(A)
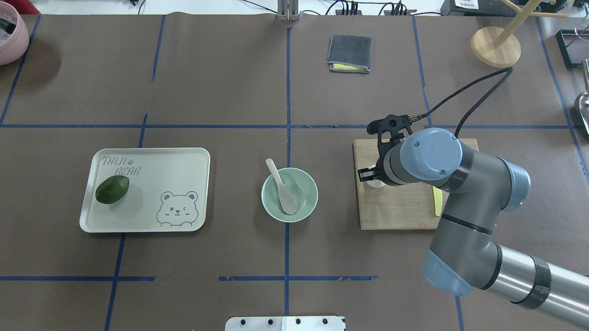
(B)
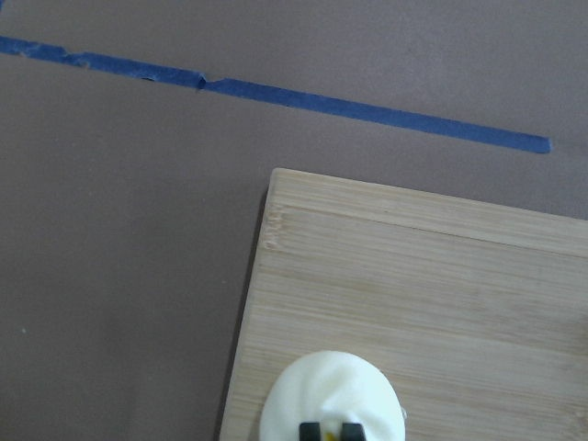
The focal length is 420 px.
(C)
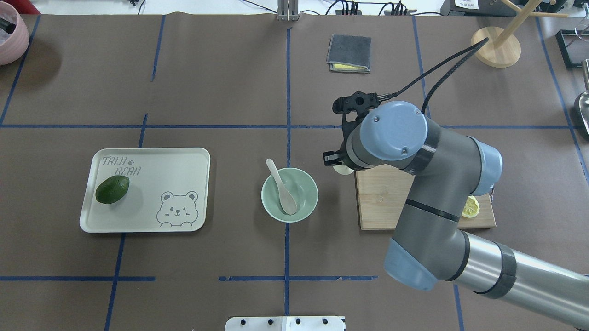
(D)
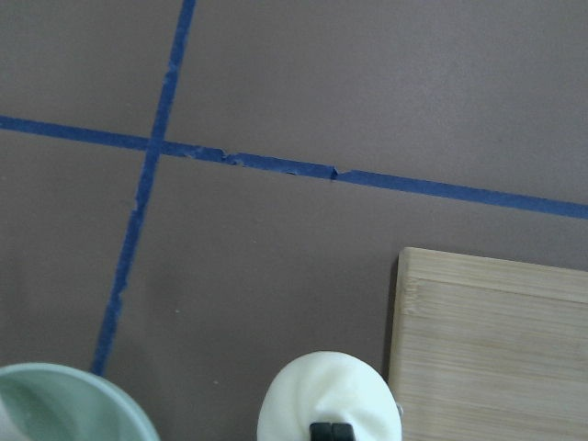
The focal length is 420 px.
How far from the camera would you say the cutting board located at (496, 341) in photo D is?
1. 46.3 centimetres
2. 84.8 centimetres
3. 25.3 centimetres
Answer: 3
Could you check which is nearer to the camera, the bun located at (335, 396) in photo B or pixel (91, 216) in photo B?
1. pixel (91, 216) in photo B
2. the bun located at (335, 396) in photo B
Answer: 2
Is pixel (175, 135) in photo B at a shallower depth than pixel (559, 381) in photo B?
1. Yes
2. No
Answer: 2
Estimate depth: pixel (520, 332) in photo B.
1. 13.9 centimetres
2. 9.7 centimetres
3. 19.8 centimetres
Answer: 3
